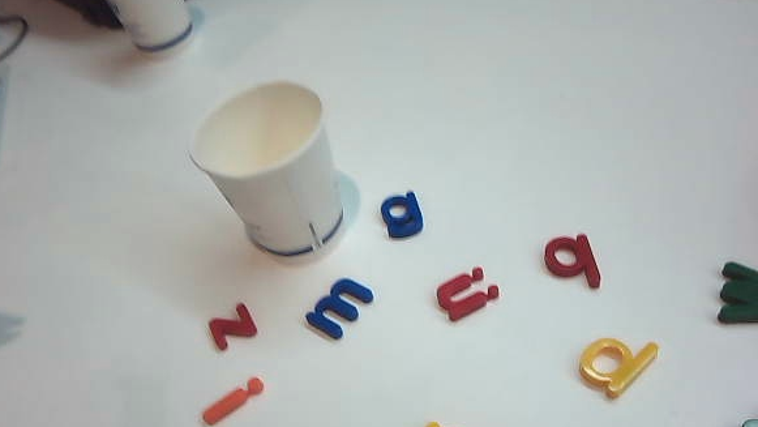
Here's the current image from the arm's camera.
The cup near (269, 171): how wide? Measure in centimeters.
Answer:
6.2 cm
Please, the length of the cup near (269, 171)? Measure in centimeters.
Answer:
9.3 cm
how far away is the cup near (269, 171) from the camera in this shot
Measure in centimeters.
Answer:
27.7 cm
